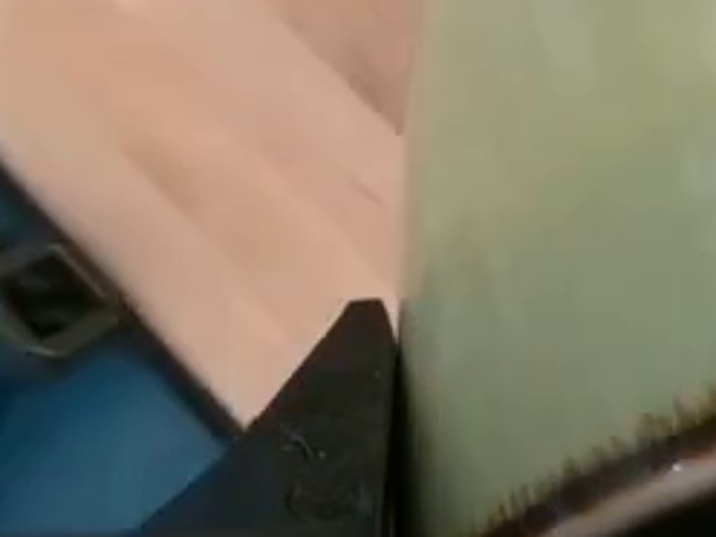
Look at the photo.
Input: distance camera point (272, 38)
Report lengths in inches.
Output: I'd estimate 12.7 inches.
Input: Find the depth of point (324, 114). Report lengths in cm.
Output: About 32.3 centimeters.
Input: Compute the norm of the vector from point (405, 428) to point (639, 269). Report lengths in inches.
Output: That's roughly 1.0 inches.
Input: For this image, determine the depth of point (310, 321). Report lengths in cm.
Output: Approximately 36.0 centimeters.
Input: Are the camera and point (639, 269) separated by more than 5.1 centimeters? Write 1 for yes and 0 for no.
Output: 1
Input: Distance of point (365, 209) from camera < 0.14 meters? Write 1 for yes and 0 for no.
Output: 0
